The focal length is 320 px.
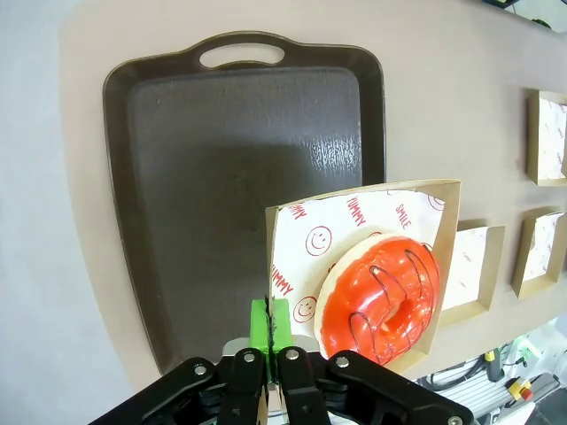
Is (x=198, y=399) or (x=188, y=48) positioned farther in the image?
(x=188, y=48)

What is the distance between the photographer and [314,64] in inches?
12.46

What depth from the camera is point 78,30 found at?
269 millimetres

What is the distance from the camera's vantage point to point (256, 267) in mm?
371

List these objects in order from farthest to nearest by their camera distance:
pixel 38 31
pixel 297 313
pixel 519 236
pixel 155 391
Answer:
pixel 519 236 > pixel 38 31 > pixel 297 313 > pixel 155 391

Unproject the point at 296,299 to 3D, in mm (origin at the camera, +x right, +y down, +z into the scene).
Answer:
(10, 43, 167)

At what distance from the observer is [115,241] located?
34.1cm

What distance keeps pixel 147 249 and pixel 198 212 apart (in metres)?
0.075

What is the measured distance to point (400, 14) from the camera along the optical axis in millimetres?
316

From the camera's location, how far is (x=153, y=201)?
332mm

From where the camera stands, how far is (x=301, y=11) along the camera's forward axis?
30.4 cm

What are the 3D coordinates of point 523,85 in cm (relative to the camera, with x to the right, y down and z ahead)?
(37.8, -20.6, 36.0)

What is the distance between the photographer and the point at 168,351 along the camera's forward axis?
385 mm

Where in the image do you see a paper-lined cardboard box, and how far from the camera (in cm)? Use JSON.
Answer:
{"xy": [354, 207], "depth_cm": 16.5}

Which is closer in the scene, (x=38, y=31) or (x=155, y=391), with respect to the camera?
(x=155, y=391)

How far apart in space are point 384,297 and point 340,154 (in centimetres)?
21.7

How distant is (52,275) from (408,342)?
1.623 feet

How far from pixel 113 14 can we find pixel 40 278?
41.0cm

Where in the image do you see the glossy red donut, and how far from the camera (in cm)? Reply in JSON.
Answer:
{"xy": [381, 297], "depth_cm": 16.5}
